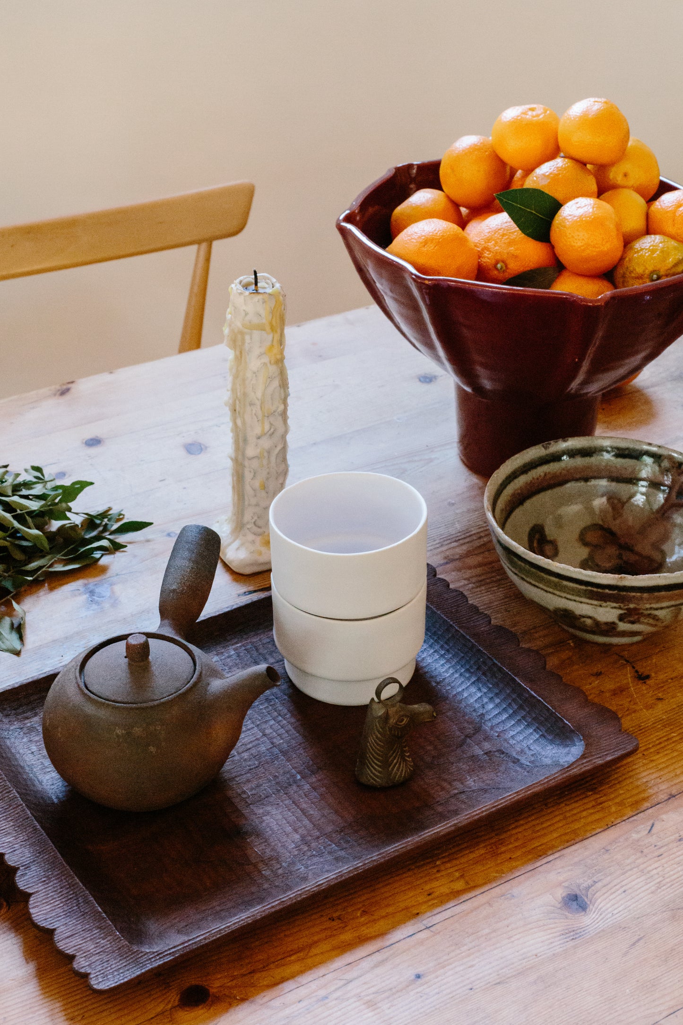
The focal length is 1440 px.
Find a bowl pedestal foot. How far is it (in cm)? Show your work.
Location: (516, 426)
Endpoints: (458, 436), (597, 413)
Size in pixels = sqrt((597 - 458)^2 + (436 - 413)^2) = 141 px
Physical size ≈ 10.4 cm
Depth = focal length * physical size / size in pixels = 1440 * 10.4 / 141 = 106.2 cm
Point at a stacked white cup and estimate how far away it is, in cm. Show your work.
Location: (348, 583)
Endpoints: (346, 704), (350, 473)
Size in pixels = sqrt((350 - 346)^2 + (704 - 473)^2) = 231 px
Physical size ≈ 13.4 cm
Depth = focal length * physical size / size in pixels = 1440 * 13.4 / 231 = 83.5 cm
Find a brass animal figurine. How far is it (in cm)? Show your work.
Location: (388, 737)
Endpoints: (376, 785), (402, 684)
Size in pixels = sqrt((402 - 376)^2 + (785 - 684)^2) = 104 px
Physical size ≈ 5.7 cm
Depth = focal length * physical size / size in pixels = 1440 * 5.7 / 104 = 78.9 cm
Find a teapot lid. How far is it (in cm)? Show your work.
Location: (138, 670)
Endpoints: (82, 676), (194, 662)
Size in pixels = sqrt((194 - 82)^2 + (676 - 662)^2) = 113 px
Physical size ≈ 6.0 cm
Depth = focal length * physical size / size in pixels = 1440 * 6.0 / 113 = 76.5 cm
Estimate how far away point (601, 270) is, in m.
0.95
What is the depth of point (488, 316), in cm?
91.6
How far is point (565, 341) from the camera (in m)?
0.92
